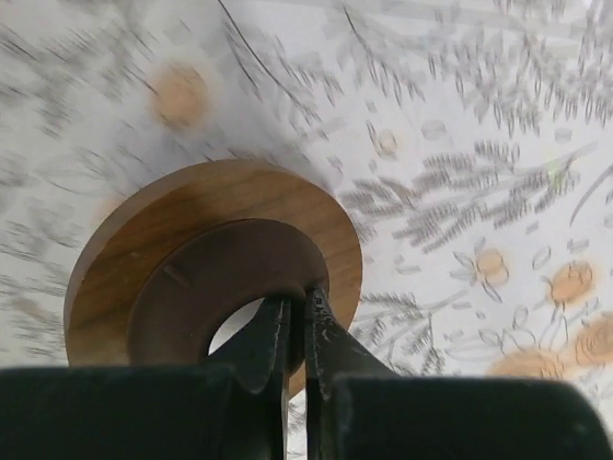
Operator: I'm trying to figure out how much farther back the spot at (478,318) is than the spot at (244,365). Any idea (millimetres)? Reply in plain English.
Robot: Depth difference is 108 millimeters.
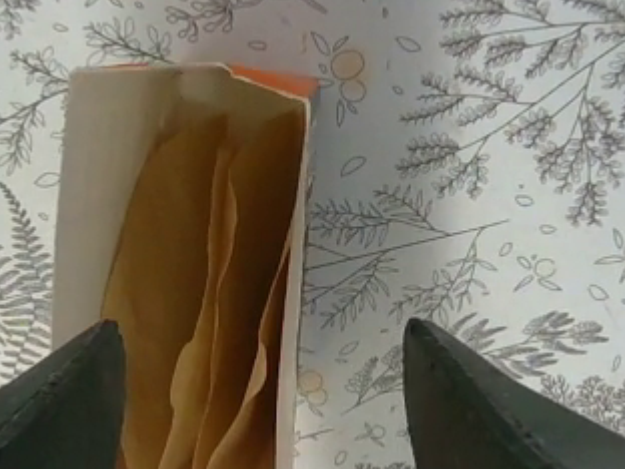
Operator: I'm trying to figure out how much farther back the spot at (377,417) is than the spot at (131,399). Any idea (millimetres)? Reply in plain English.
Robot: Depth difference is 112 millimeters.
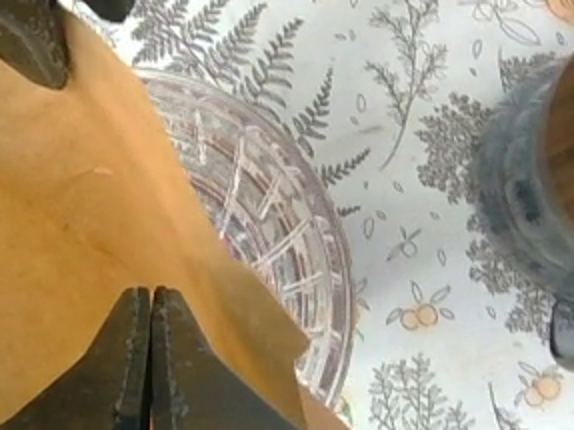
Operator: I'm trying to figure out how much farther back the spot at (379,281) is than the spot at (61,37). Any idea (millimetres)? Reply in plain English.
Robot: Depth difference is 236 millimeters.
